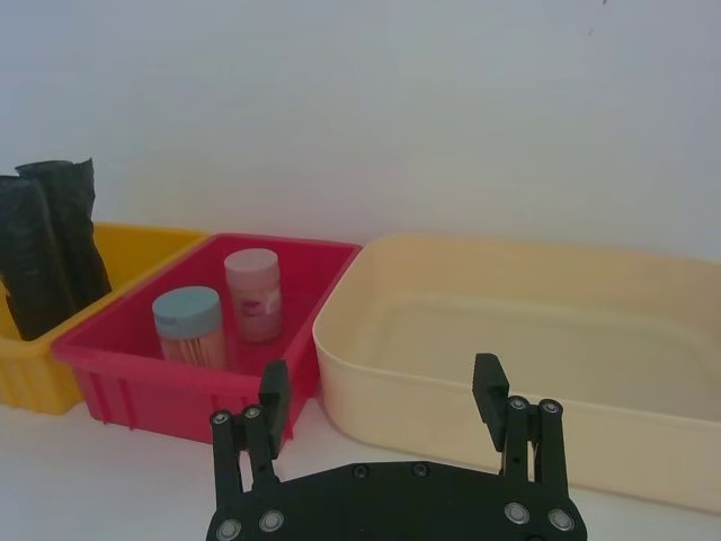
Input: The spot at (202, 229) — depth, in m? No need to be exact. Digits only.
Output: 0.61
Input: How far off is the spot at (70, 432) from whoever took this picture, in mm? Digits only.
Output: 329
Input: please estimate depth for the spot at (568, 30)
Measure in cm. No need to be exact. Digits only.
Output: 39
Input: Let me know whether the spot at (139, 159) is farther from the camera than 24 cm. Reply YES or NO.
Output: YES.
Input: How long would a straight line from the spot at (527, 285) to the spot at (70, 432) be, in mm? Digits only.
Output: 430
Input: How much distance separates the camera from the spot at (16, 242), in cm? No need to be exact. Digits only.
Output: 35
